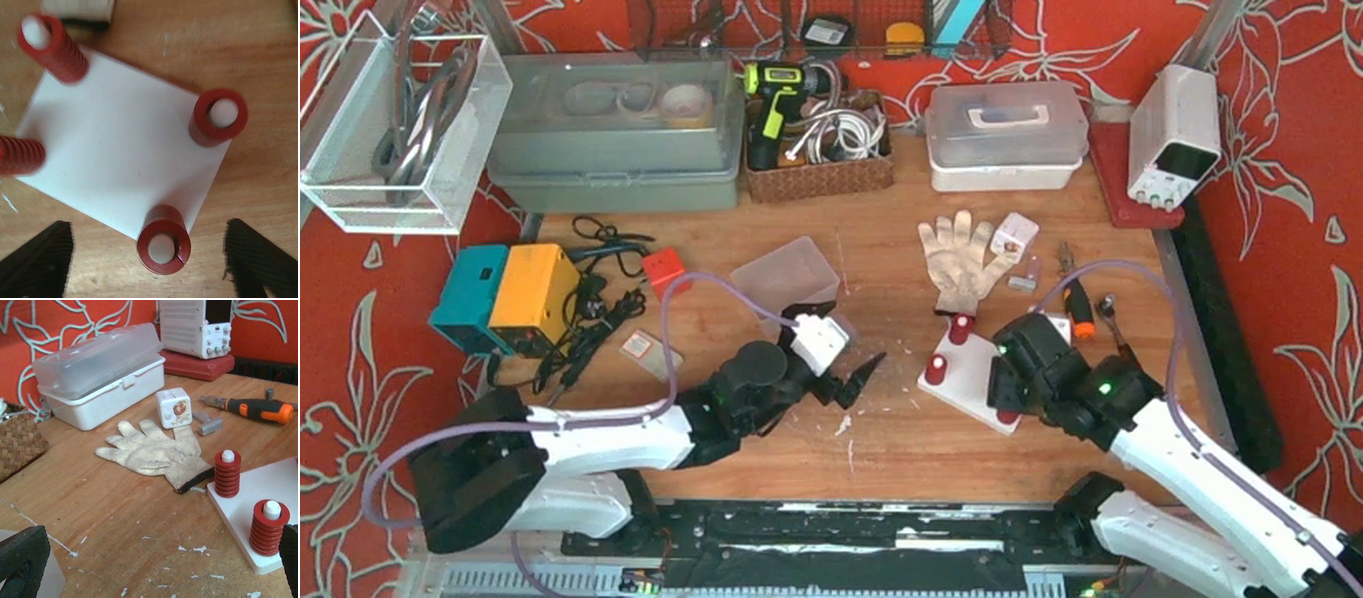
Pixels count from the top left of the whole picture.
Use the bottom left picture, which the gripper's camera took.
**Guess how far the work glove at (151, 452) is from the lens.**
about 0.401 m

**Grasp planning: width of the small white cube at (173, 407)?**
about 0.060 m

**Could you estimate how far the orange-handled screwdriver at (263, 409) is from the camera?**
about 0.419 m

